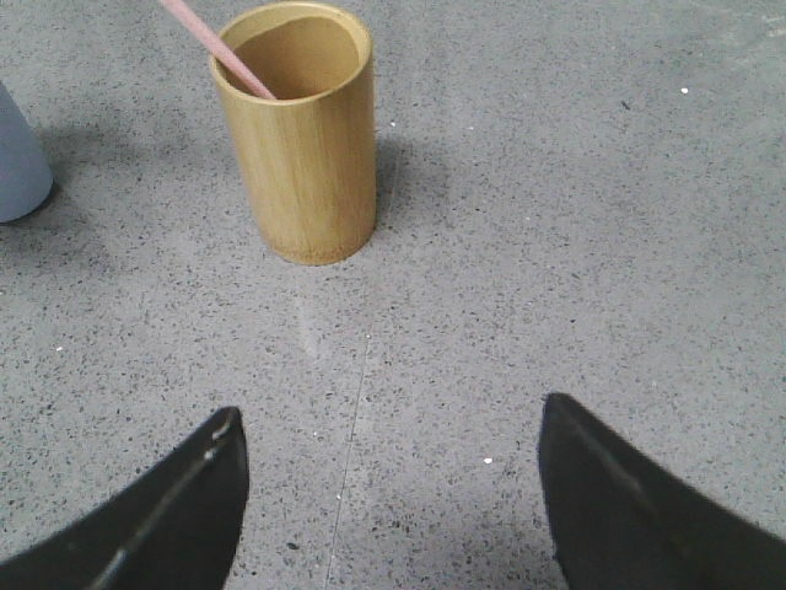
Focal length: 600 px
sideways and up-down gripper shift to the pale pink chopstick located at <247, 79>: left 7.5 cm; up 5.9 cm
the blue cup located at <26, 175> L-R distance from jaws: left 22.7 cm
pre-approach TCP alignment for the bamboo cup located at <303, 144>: left 4.6 cm; up 2.9 cm
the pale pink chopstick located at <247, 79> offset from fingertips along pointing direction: 22.2 cm
